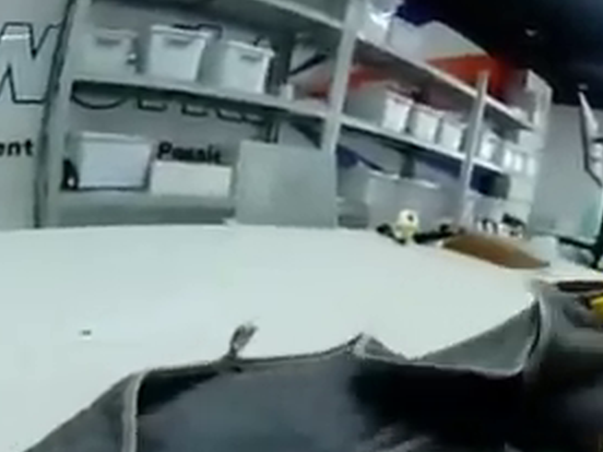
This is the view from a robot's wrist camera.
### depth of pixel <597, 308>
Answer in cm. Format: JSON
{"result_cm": 31.7}

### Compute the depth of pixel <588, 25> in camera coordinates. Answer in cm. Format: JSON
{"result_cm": 339.2}

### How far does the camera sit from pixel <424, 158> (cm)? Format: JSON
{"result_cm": 406.8}

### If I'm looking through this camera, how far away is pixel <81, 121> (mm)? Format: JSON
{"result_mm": 2406}

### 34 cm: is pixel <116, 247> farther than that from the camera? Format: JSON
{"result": true}

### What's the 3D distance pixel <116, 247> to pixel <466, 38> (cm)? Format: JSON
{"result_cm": 465.7}

